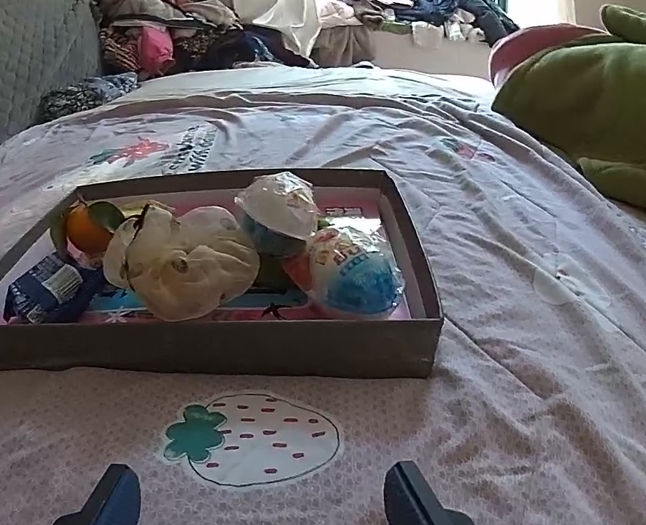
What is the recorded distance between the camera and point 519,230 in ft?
1.216

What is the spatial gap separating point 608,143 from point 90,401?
688 millimetres

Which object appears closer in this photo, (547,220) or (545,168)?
(547,220)

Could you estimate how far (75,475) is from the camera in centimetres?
15.1

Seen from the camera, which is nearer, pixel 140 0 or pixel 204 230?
pixel 204 230

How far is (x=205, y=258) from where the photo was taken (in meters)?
0.222

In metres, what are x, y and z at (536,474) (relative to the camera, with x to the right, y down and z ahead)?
(0.094, 0.084, 0.160)

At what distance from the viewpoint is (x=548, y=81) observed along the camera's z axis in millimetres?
629

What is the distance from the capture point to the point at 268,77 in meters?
1.274

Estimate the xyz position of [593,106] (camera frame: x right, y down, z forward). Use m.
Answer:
(0.409, -0.255, 0.562)

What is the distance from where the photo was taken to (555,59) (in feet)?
2.021

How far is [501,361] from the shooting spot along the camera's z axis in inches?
8.88

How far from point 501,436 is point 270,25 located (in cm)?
229.1

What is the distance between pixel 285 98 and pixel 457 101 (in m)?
0.321

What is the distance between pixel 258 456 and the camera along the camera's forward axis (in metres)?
0.167

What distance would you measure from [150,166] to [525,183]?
0.435 metres

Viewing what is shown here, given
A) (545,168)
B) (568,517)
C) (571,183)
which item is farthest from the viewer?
(545,168)

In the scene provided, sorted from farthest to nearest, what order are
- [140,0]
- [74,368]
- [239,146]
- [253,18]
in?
[253,18] > [140,0] > [239,146] > [74,368]

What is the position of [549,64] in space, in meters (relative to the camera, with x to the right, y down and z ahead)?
(0.377, -0.343, 0.627)

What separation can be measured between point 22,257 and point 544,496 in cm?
38.0

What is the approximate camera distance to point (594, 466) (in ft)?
0.516

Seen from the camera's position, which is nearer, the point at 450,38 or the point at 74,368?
the point at 74,368

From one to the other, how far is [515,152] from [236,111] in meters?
0.461
